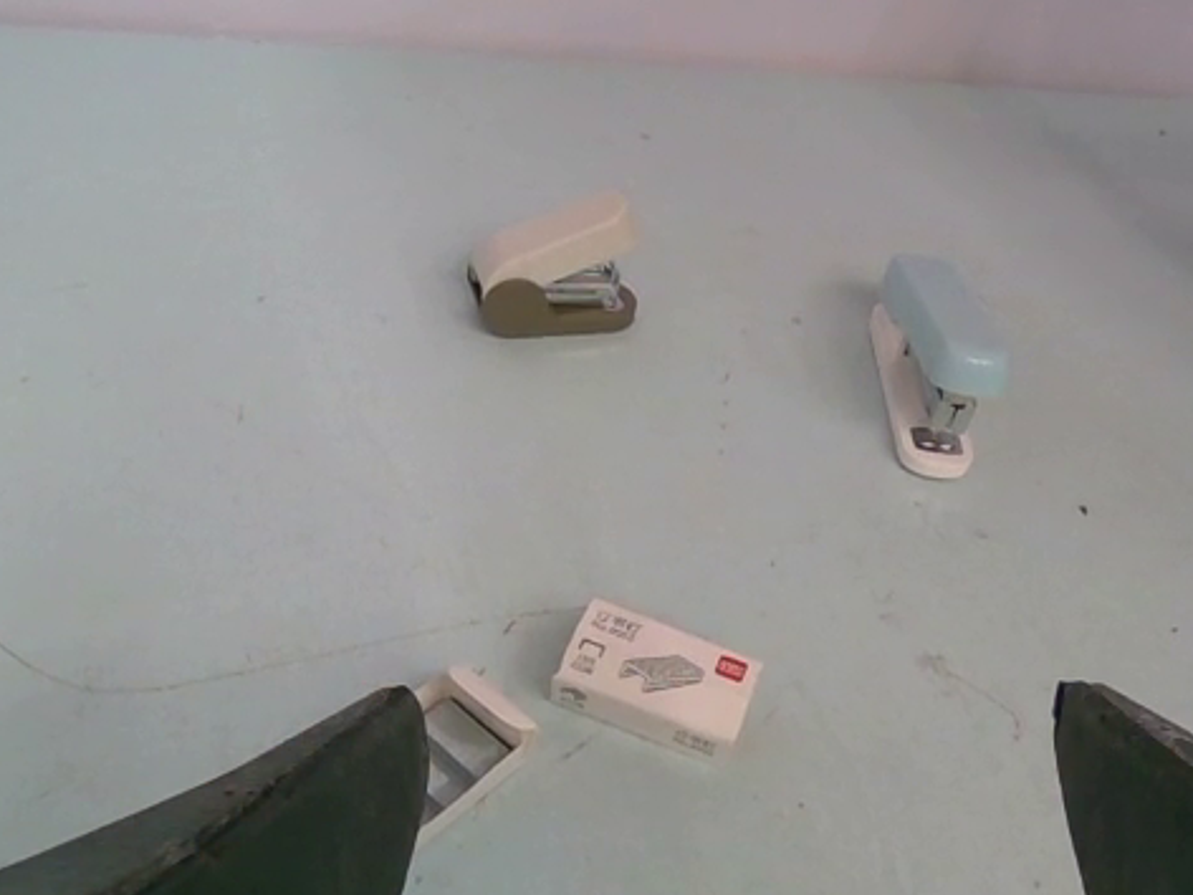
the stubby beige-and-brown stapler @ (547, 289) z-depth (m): 0.42
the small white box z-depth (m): 0.31
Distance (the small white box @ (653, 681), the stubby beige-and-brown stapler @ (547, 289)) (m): 0.19
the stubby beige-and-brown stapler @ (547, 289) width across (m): 0.06
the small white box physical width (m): 0.03
